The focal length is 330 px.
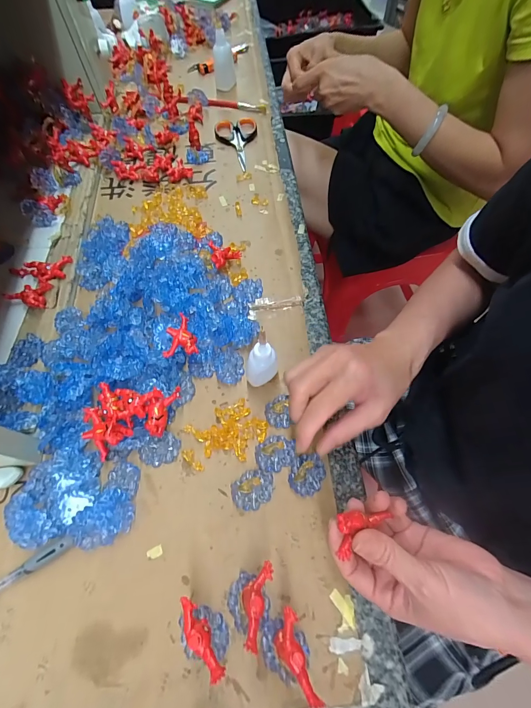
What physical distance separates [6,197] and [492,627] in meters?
0.674

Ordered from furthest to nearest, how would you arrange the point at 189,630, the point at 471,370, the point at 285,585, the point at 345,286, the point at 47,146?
1. the point at 345,286
2. the point at 47,146
3. the point at 471,370
4. the point at 285,585
5. the point at 189,630

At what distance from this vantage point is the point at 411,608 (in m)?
0.231

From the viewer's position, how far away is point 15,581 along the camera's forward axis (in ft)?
0.862

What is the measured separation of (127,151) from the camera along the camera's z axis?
0.502m

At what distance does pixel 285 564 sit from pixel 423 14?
0.781 metres

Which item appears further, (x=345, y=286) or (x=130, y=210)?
(x=345, y=286)

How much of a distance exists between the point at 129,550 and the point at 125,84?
2.508 feet

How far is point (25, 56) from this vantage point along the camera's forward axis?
1.479 ft

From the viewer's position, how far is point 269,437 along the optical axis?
31.6cm

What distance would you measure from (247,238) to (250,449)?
0.888 feet

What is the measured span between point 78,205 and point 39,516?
0.387 m

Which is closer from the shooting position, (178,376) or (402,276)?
(178,376)

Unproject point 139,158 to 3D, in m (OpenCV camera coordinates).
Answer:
(-0.198, -0.307, 0.506)

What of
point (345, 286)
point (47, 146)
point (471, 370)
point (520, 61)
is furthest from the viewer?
point (345, 286)

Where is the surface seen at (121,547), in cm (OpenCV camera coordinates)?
(-12.3, 16.4, 27.7)

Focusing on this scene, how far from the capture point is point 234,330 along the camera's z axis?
352 millimetres

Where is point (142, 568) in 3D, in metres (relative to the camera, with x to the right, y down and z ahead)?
(-0.102, 0.177, 0.271)

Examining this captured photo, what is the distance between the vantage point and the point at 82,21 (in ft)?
1.570

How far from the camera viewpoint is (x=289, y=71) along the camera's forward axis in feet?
1.788

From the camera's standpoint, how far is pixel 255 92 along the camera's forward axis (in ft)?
2.035

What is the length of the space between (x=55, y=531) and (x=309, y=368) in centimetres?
25.2
